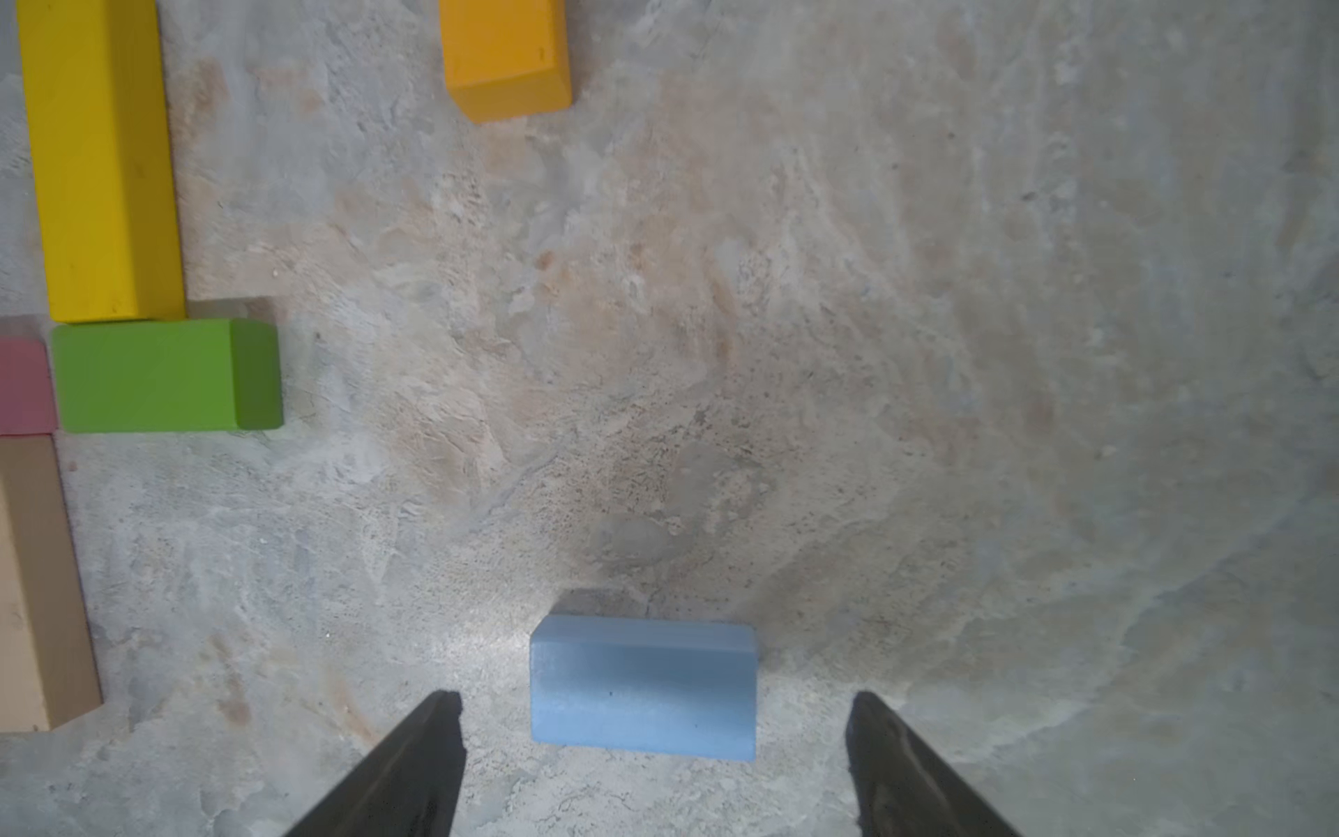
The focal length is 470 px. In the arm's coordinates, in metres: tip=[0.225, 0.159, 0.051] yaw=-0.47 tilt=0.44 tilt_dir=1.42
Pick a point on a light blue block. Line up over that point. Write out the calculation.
Light blue block: pixel (645, 686)
Spot straight below the gripper: (666, 652)
Error right in the picture ≈ -0.006 m
Error up in the picture ≈ -0.009 m
Picture right, in the arm's axes = (cos(yaw), sin(yaw)) = (cos(-0.47), sin(-0.47)) = (0.892, -0.453)
Picture up, in the arm's axes = (-sin(yaw), cos(yaw)) = (0.453, 0.892)
Move = error right · picture right + error up · picture up = -0.006 · (0.892, -0.453) + (-0.009) · (0.453, 0.892) = (-0.009, -0.005) m
Target = tip + move = (0.225, 0.159) + (-0.009, -0.005) = (0.216, 0.154) m
Length of the move = √((-0.009)² + (-0.005)²) = 0.010 m
Lined up before the move (within 0.02 m)? 0.010 < 0.02, so yes
